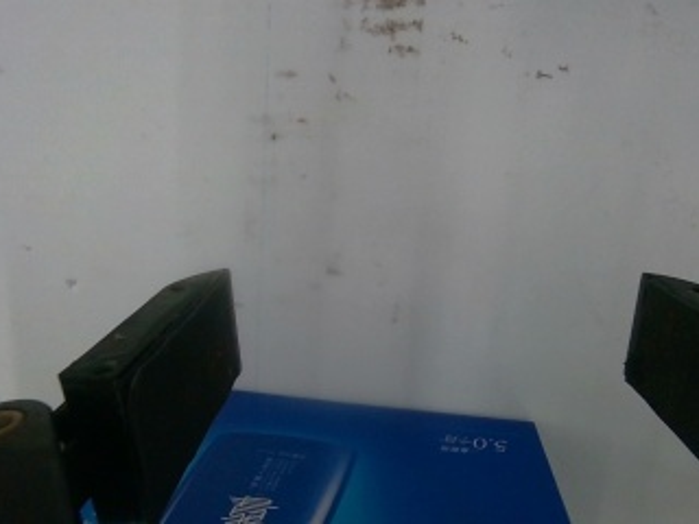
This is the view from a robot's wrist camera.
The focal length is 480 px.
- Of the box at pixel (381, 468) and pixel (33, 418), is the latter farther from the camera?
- Nope.
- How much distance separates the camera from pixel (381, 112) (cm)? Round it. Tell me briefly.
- The z-distance from the camera to pixel (381, 112) is 24 cm.
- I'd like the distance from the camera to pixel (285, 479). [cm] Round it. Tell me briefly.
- The camera depth at pixel (285, 479) is 20 cm.
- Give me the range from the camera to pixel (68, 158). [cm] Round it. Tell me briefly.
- The camera sees pixel (68, 158) at a depth of 27 cm.
